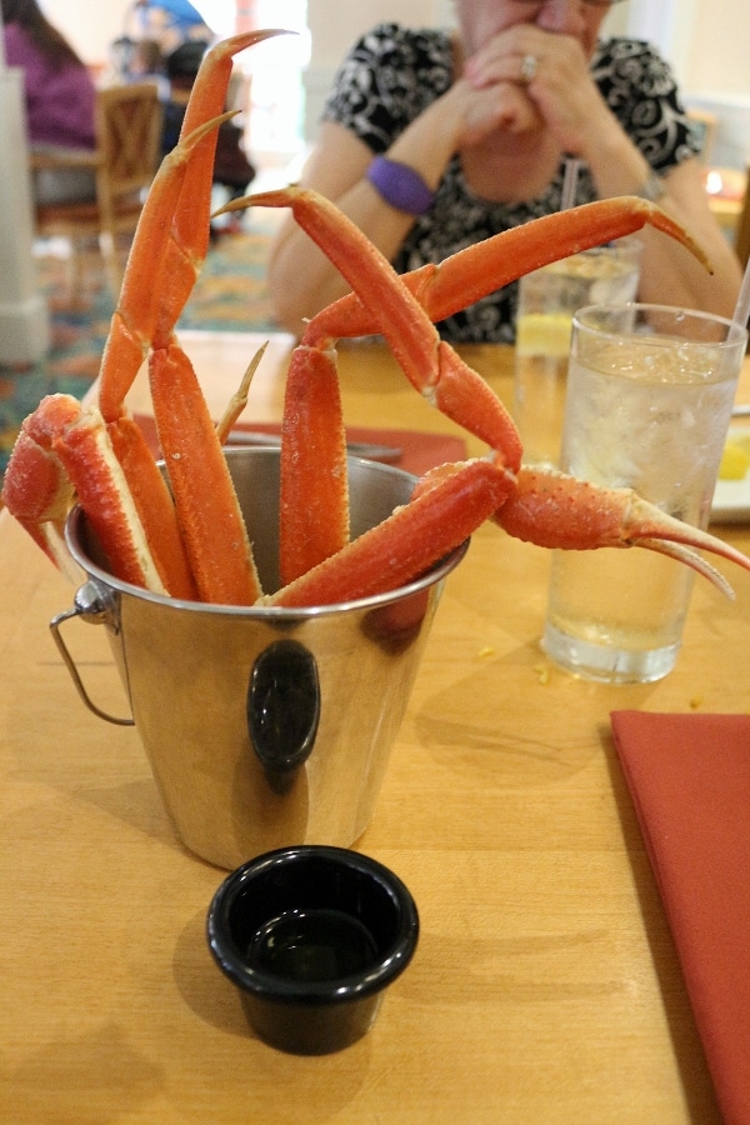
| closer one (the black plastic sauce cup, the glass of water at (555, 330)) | black plastic sauce cup |
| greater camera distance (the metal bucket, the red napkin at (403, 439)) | red napkin |
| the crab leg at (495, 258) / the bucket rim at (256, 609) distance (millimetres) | 151 |
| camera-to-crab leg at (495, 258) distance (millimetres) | 505 |
